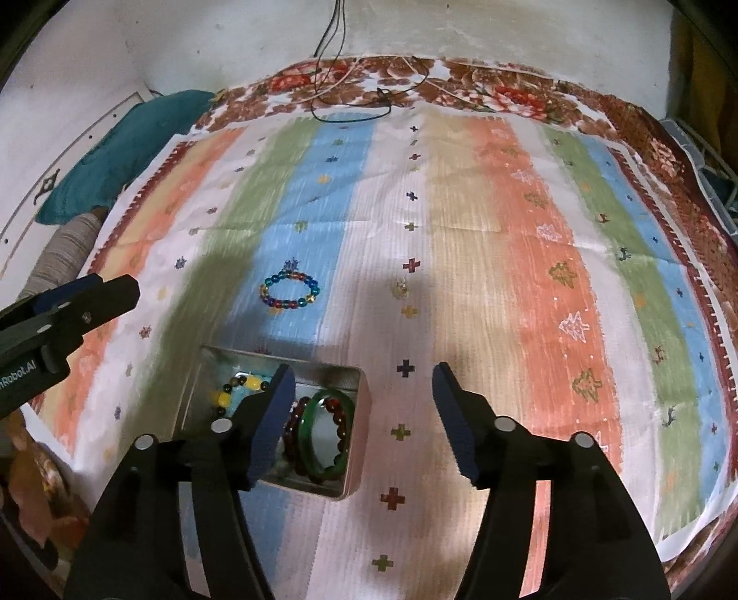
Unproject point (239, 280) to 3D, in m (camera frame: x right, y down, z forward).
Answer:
(-0.156, -0.025, 0.319)

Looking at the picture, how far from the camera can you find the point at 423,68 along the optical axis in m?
0.59

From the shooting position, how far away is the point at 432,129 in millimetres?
464

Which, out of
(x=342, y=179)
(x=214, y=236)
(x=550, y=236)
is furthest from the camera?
(x=342, y=179)

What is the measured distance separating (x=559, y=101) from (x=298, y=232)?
0.79m

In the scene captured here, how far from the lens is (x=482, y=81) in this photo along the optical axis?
0.56m

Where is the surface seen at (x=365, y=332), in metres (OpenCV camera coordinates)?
(-0.003, 0.029, 0.267)

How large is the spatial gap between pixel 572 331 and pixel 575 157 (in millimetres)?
438

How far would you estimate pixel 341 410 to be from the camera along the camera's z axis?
21.4 centimetres

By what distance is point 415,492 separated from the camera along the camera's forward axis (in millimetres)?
183

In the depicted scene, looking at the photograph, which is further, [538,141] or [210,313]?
[538,141]

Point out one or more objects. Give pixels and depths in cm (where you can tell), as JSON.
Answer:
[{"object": "dark red bead string", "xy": [292, 429]}, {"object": "green bangle", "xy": [326, 433]}, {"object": "cloth", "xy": [529, 230], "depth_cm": 31.7}]

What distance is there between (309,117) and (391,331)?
57.5 cm

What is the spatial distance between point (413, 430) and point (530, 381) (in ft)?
0.38

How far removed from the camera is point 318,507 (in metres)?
0.18

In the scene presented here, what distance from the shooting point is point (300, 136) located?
0.50 meters

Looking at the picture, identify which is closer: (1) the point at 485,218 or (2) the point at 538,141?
(1) the point at 485,218

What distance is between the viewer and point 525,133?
463 mm
